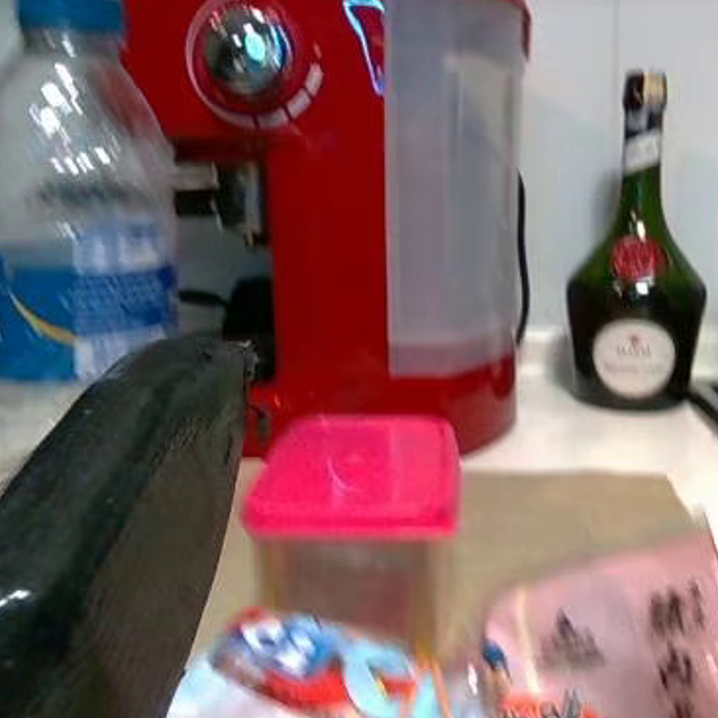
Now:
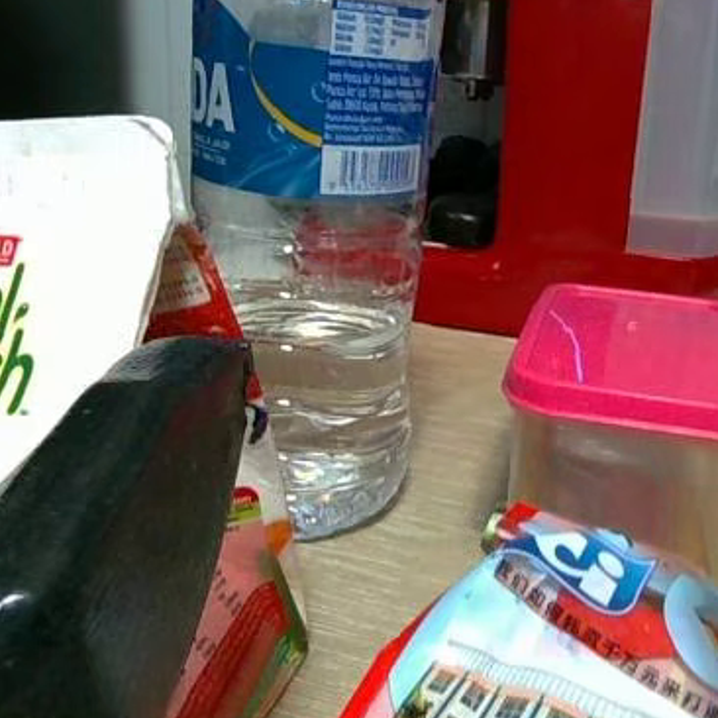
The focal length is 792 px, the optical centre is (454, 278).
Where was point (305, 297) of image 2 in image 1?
hidden
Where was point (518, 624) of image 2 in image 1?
[228, 699]
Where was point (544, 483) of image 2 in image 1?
[276, 590]
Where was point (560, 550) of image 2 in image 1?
[263, 639]
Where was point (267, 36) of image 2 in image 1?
[20, 259]
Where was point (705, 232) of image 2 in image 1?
[455, 350]
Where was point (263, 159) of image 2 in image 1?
[25, 356]
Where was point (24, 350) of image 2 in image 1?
out of view
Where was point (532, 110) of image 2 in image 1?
[296, 261]
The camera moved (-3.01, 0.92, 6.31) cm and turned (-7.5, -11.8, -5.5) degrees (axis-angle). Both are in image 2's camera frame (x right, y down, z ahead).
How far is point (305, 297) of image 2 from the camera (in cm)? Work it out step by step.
Match in image 1: hidden, so can't triangulate
Depth ~ 19.8 cm
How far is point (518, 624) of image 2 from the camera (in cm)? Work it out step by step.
Match in image 1: (228, 699)
Lens distortion: small
Corrected for the turn = (228, 699) rotated by (7.5, 11.8, 5.5) degrees = (374, 547)
Parallax in x = 374 - 518 = -144 px
Pixels from centre = 374 - 454 = -80 px
Depth = (focal length * move right - pixels from centre * move ahead) / parallax = (792 * (-3.01) - (-80) * 6.31) / (-144) = (-2383.92 - (-504.8)) / (-144) = -1879.12 / (-144) = 13.0 cm
